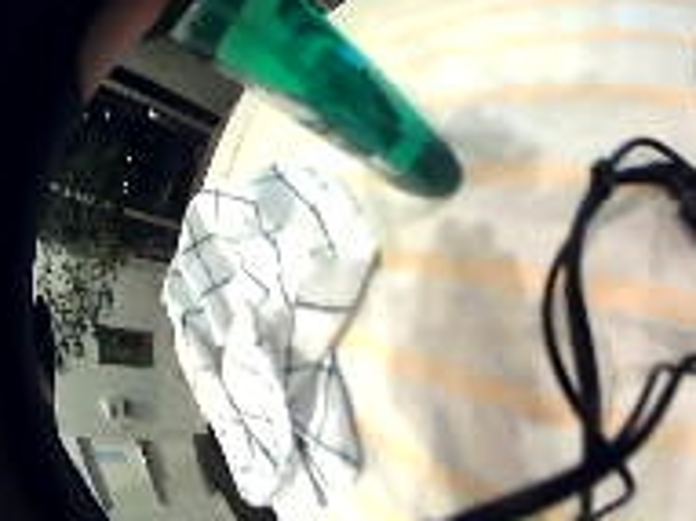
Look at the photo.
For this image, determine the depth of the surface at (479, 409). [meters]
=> 0.139 meters
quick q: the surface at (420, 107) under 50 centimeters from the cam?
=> yes
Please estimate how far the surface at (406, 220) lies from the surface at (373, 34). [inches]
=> 12.7 inches
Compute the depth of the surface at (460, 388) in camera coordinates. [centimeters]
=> 15.0 centimeters
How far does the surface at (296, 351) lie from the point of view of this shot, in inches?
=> 9.6 inches
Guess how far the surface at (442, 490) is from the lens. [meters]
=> 0.146 meters
